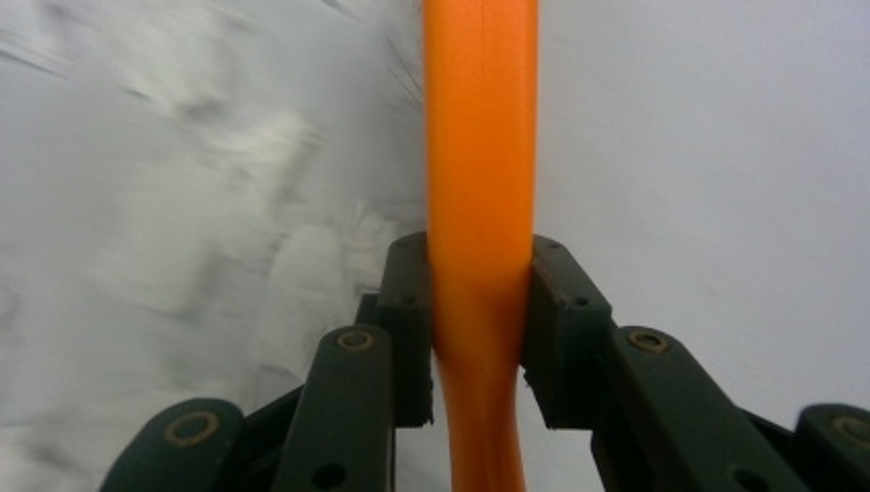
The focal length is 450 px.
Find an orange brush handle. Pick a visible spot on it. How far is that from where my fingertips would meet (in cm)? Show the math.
Where the fingertips would meet: pixel (469, 279), depth ≈ 11.2 cm
Orange brush handle: pixel (481, 31), depth ≈ 7.9 cm
Forward = object depth − fingertip depth = 7.9 − 11.2 = -3.3 cm
Right of the fingertips ≈ -0.1 cm
Down from the fingertips ≈ -4.6 cm
Total distance = √(forward² + right² + down²) = √((-3.3)² + (-0.1)² + (-4.6)²) = 5.7 cm
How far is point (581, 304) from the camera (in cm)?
7.8
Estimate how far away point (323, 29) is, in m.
0.17
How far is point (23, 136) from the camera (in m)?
0.16
